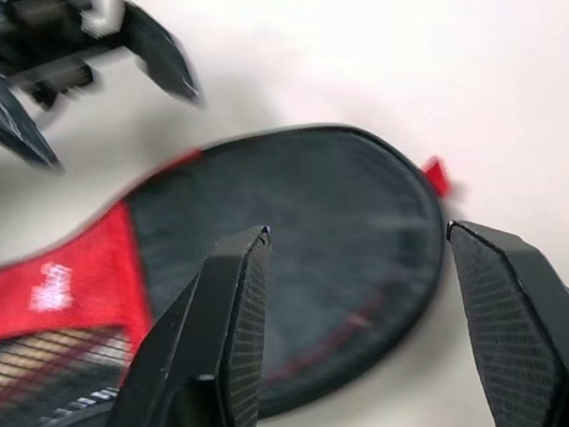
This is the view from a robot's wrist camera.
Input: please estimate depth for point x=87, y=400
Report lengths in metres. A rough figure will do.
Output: Depth: 0.20m.
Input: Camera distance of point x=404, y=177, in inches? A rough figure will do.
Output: It's about 10in away.
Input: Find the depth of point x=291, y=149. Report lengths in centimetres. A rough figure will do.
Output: Roughly 30cm from the viewpoint.
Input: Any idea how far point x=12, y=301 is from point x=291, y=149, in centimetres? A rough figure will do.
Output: They're about 17cm apart.
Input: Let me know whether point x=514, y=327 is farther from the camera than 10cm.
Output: No
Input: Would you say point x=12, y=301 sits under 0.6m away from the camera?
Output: Yes
